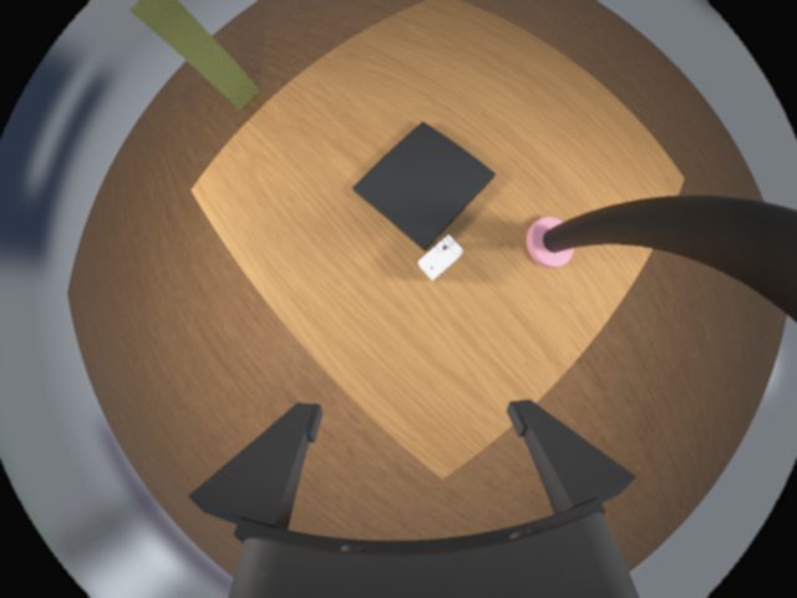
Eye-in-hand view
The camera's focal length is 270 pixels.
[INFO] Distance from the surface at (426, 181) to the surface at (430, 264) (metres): 0.156
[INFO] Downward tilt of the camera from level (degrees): 84
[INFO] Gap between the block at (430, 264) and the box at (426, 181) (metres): 0.013
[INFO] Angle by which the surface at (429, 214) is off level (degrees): 0
